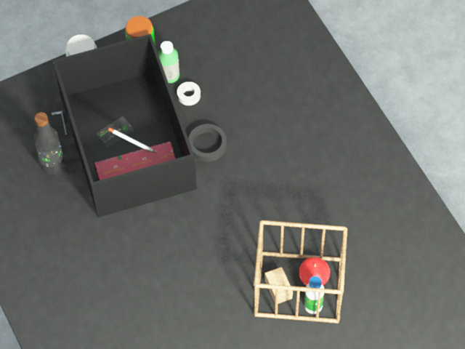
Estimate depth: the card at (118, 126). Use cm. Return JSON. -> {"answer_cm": 366}
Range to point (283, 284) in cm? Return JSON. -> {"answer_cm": 340}
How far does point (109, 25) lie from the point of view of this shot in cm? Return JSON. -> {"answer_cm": 492}
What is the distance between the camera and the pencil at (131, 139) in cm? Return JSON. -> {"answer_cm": 350}
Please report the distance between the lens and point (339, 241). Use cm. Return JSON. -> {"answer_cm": 350}
